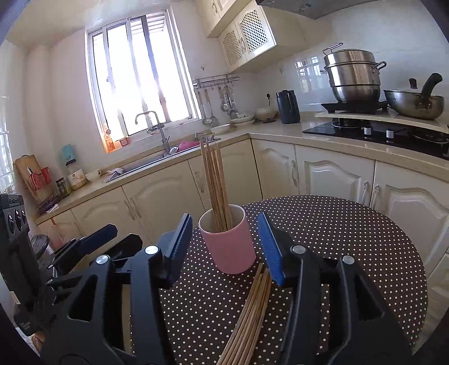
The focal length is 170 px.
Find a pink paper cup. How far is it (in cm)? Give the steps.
Pixel: (231, 248)
Edges: (206, 246), (251, 234)
Size in the image = sqrt((251 - 206)^2 + (246 - 234)^2) = 47 px
Real size ≈ 7.6 cm
Distance = focal length * real size / size in the image = 170 * 7.6 / 47 = 27.5 cm
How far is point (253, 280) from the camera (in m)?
0.255
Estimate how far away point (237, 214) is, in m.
0.308
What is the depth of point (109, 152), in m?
1.289
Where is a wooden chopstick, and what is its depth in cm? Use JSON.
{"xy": [253, 289], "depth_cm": 23.6}
